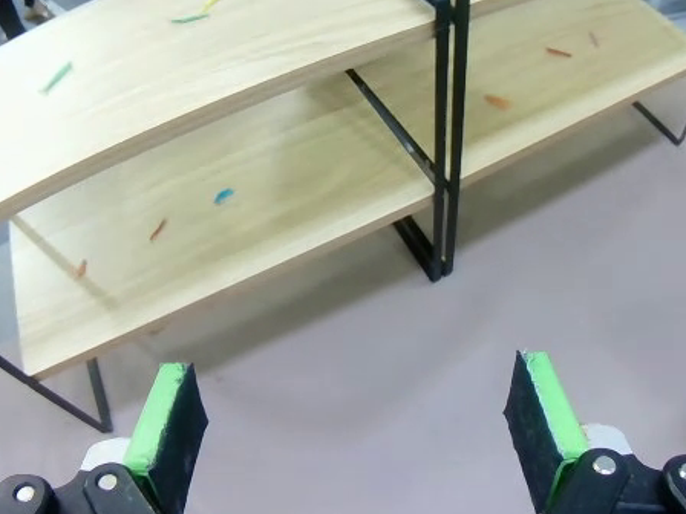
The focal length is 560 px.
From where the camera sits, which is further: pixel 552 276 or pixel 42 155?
pixel 552 276

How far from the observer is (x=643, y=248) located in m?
0.596

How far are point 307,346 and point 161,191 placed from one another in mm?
221

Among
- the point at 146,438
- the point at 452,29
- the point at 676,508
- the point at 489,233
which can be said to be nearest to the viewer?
the point at 676,508

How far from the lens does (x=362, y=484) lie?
1.662 ft

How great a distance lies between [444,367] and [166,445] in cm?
47.2

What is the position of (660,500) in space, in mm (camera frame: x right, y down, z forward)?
(58, 46, 84)

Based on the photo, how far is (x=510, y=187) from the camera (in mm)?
660

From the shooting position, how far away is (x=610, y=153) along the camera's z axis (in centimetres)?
67.1

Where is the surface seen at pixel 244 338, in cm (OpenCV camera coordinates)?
(-10.8, 9.0, 59.9)

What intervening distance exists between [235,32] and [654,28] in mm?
522

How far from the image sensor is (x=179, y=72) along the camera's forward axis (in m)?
0.327

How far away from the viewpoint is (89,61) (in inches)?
13.76

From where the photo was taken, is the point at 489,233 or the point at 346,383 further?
the point at 489,233

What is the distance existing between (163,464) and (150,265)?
0.386m

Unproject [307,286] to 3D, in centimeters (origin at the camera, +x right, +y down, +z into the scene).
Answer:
(-4.0, 3.4, 62.3)

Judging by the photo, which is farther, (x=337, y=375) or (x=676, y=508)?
(x=337, y=375)

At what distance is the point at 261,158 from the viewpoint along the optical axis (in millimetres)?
523

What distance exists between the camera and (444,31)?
0.332 meters

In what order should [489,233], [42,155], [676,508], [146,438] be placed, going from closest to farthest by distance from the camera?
[676,508] < [146,438] < [42,155] < [489,233]

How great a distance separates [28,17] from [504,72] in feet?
7.440

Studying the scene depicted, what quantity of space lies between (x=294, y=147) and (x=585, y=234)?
0.355 metres

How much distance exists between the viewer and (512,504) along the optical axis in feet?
1.566
